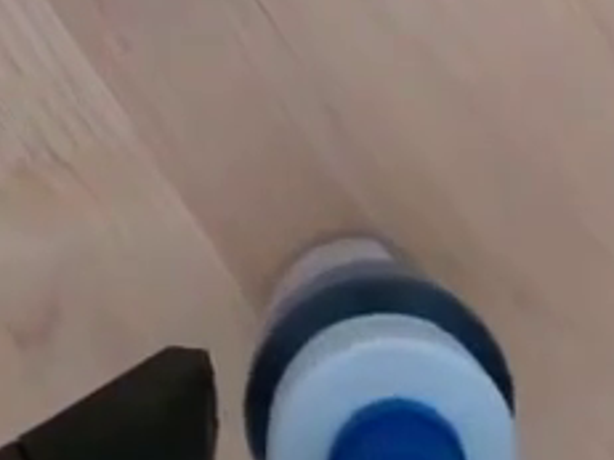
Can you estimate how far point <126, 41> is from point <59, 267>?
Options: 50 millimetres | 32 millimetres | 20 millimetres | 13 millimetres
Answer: 50 millimetres
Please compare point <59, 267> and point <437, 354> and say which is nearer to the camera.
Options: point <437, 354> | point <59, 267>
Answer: point <437, 354>
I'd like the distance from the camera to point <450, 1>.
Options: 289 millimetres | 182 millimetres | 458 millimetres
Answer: 182 millimetres
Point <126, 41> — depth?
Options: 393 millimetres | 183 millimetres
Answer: 183 millimetres
